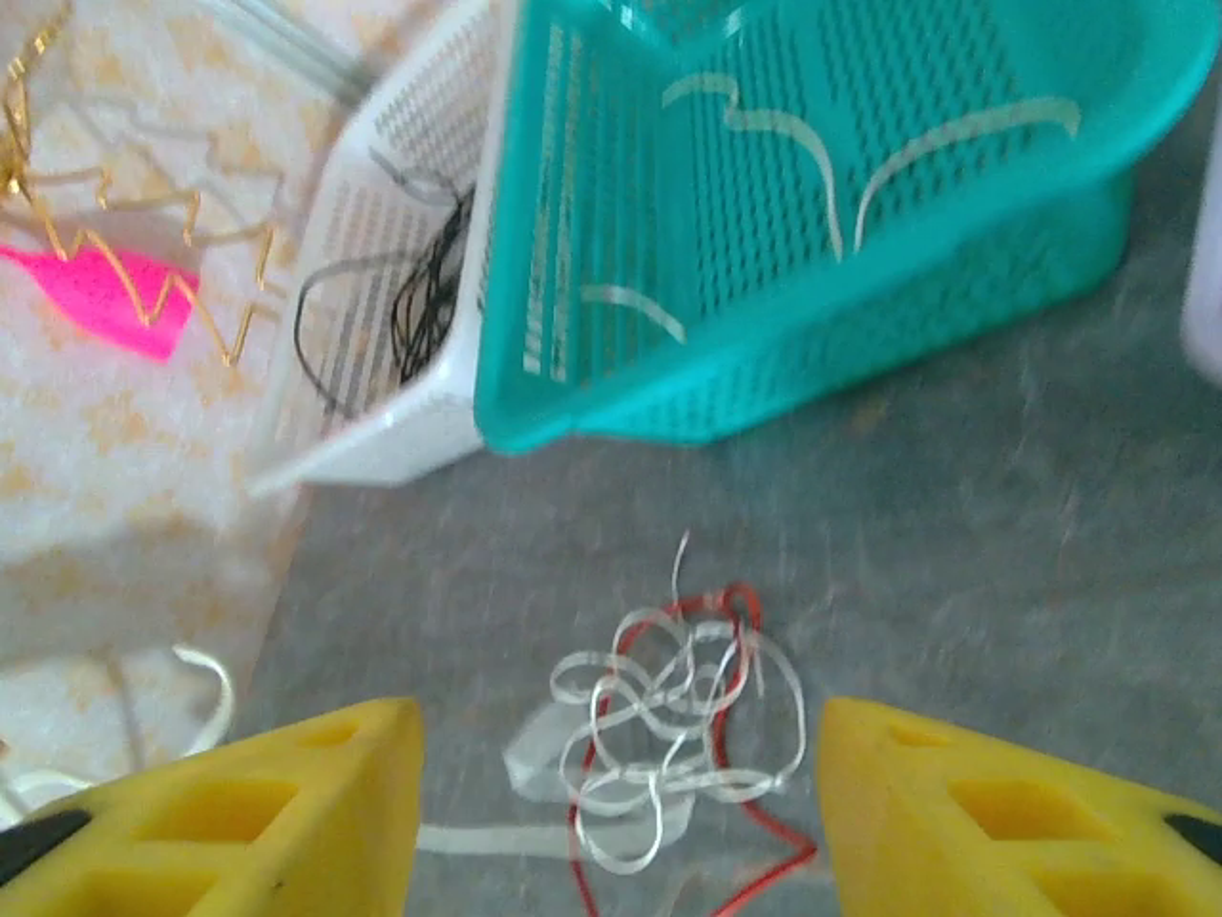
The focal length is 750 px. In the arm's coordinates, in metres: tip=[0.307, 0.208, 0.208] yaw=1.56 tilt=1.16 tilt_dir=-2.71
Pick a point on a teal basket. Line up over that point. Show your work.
Teal basket: pixel (766, 201)
Spot straight below the gripper: (1087, 813)
Gap right in the picture ≈ -0.066 m
Gap up in the picture ≈ 0.290 m
Picture right, in the arm's axes = (cos(yaw), sin(yaw)) = (cos(1.56), sin(1.56)) = (0.011, 1.000)
Picture up, in the arm's axes = (-sin(yaw), cos(yaw)) = (-1.000, 0.011)
Move = gap right · picture right + gap up · picture up = -0.066 · (0.011, 1.000) + 0.290 · (-1.000, 0.011) = (-0.291, -0.063) m
Target = tip + move = (0.307, 0.208) + (-0.291, -0.063) = (0.016, 0.145) m
Distance to move = √((-0.291)² + (-0.063)²) = 0.298 m
Lined up before the move (within 0.02 m)? 0.298 ≥ 0.02, so no
